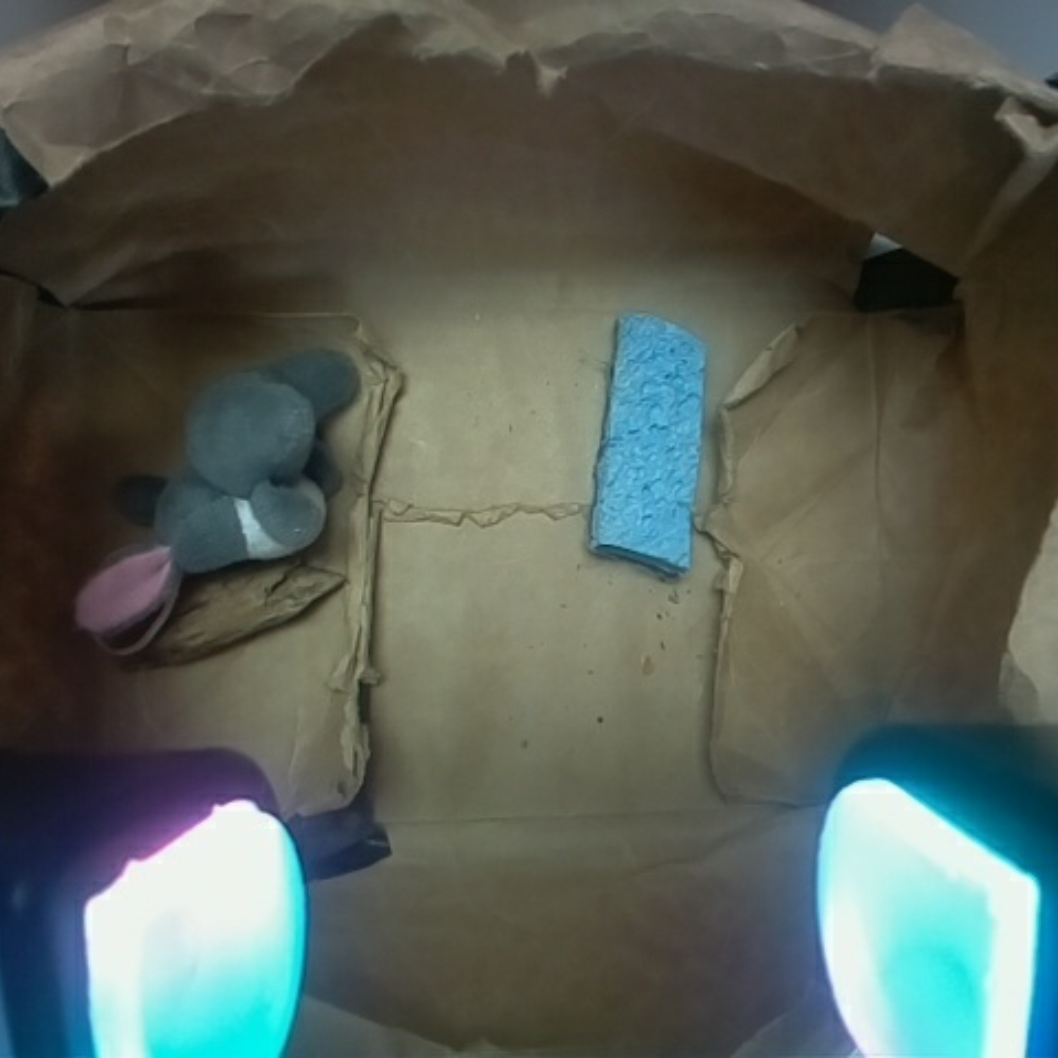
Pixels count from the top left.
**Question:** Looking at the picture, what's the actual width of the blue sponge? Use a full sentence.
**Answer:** The estimated width of the blue sponge is 2.7 centimetres.

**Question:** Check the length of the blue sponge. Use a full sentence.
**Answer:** The physical length of the blue sponge comes to roughly 6.4 centimetres.

